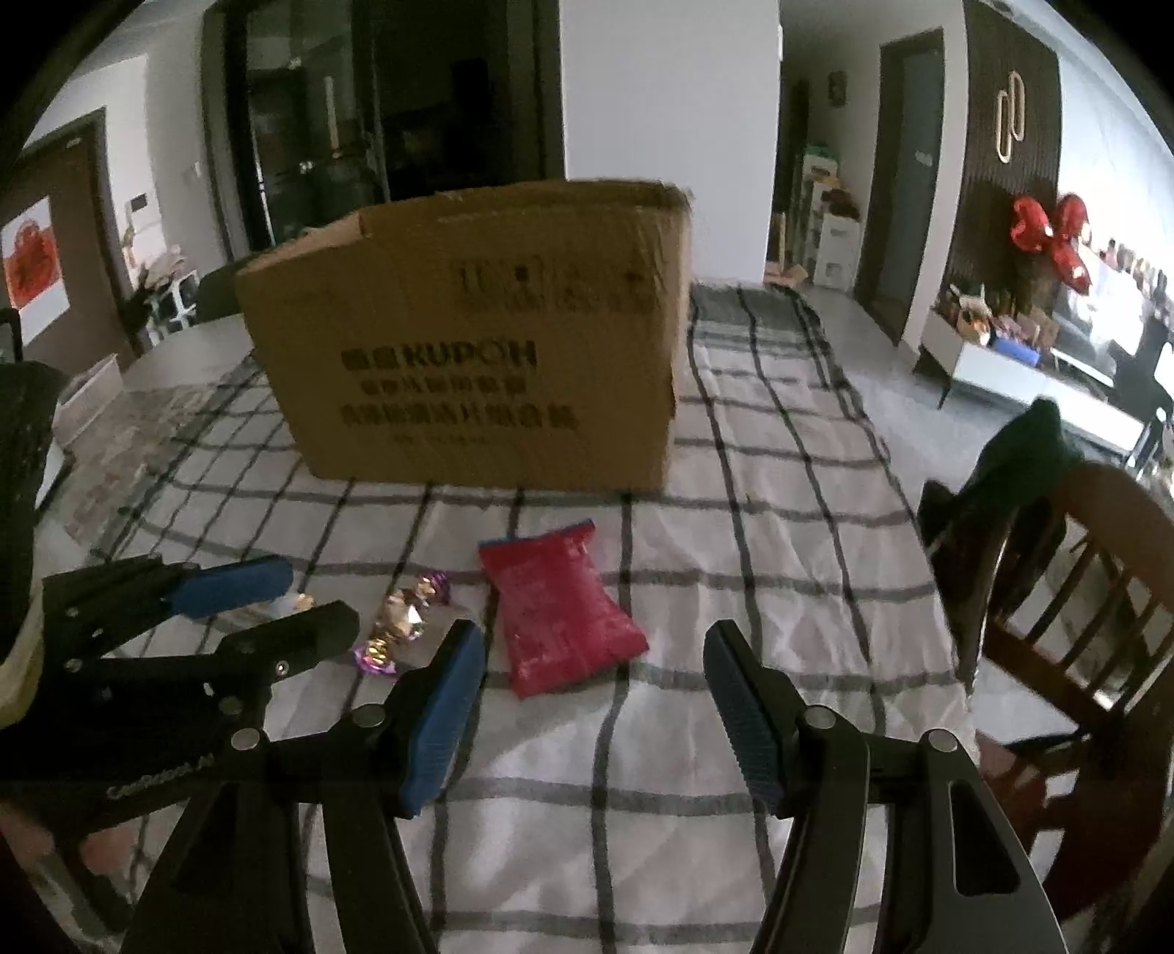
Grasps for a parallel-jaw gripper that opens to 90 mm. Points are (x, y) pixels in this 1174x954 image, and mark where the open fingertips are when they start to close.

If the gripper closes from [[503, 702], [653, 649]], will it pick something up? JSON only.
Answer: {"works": false, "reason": "slips"}

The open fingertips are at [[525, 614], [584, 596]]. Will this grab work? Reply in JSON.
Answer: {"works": false, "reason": "too_narrow"}

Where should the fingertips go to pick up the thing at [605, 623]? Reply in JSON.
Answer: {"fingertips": [[478, 617], [619, 578]]}

